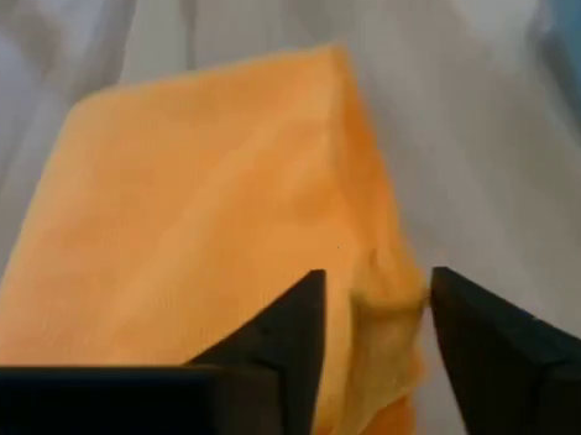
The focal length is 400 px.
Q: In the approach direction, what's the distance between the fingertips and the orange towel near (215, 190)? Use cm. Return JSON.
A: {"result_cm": 7}
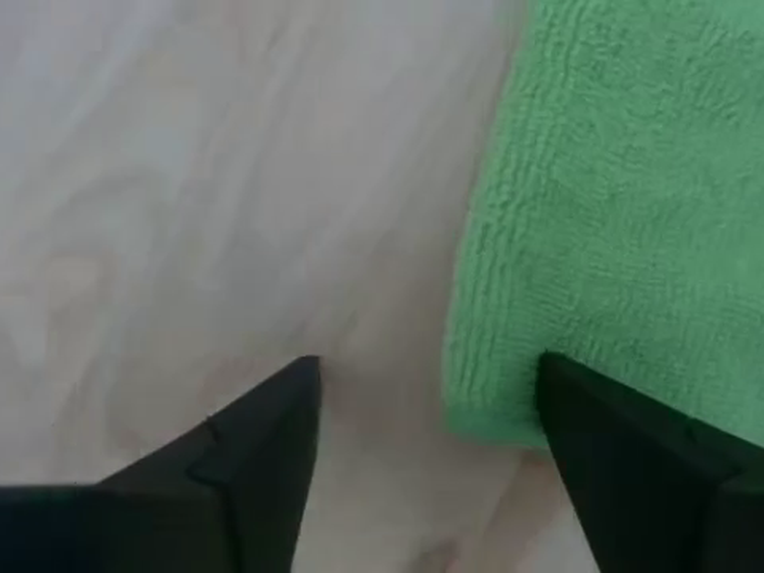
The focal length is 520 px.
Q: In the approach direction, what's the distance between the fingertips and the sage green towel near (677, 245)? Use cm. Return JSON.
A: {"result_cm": 1}
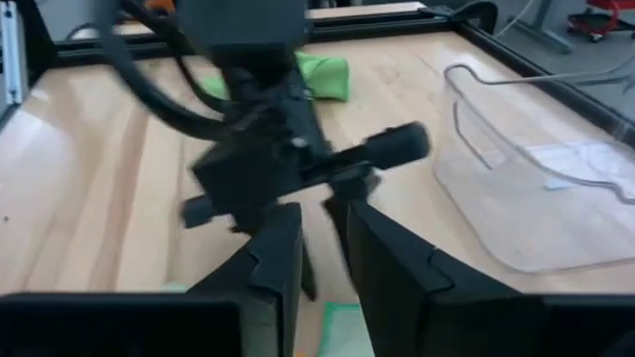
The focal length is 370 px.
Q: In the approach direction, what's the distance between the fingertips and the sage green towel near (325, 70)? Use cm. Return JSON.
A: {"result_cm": 40}
